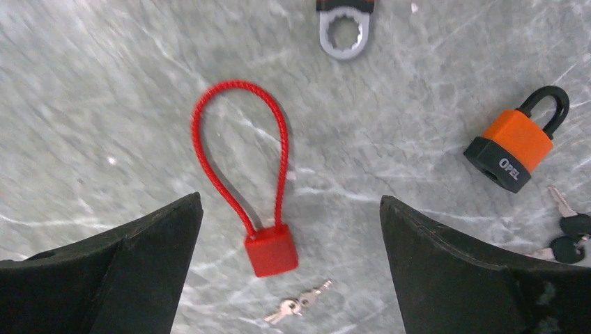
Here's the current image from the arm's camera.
fingertip plane to the lock at (507, 152) = 0.053 meters
fingertip plane to the small red block = 0.011 meters
